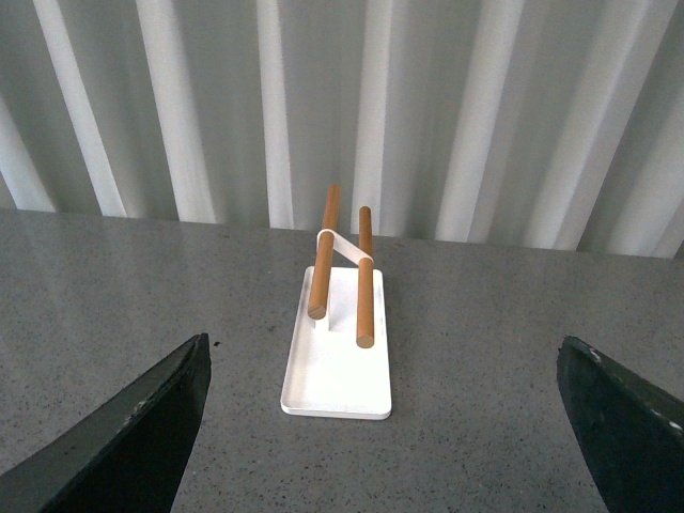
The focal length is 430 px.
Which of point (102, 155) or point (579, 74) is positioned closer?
point (579, 74)

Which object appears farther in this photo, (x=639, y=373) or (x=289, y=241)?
(x=289, y=241)

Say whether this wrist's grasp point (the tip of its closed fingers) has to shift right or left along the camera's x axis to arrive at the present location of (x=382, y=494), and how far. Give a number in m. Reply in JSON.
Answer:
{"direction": "right", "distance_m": 0.024}

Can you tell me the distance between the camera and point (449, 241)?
726mm

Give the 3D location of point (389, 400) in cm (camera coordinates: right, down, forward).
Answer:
(4.7, 13.6, 42.1)

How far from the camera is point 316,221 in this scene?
72.5 centimetres

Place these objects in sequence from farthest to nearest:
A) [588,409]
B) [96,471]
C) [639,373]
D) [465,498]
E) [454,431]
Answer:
[639,373] > [454,431] > [465,498] > [588,409] > [96,471]

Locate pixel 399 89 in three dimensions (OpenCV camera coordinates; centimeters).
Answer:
(7.8, -23.6, 57.9)

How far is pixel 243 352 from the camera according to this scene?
0.47m

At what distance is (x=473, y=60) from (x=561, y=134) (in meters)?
0.18

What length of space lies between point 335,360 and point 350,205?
12.31 inches

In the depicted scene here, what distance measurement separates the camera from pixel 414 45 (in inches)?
21.79

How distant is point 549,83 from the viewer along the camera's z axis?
23.23 inches

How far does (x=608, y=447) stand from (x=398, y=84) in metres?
0.57

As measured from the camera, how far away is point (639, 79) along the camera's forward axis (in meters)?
0.56

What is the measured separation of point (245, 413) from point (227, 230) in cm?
39.0

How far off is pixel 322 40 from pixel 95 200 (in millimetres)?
491

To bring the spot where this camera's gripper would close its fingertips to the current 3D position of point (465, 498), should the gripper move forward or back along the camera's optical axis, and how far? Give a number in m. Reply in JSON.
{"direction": "forward", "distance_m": 0.240}

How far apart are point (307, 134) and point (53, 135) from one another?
0.43m

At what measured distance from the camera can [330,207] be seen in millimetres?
459

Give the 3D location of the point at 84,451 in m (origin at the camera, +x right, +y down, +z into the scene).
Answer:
(-0.038, 0.028, 0.063)

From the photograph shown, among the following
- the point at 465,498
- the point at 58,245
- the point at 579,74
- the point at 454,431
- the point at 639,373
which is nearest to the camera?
the point at 465,498

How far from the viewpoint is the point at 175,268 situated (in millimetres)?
616

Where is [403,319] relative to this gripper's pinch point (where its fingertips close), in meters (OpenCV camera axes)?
(0.069, 0.049, 0.435)

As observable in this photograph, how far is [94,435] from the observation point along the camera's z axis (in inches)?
2.60

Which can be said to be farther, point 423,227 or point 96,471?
point 423,227

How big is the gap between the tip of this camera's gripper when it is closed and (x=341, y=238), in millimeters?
321
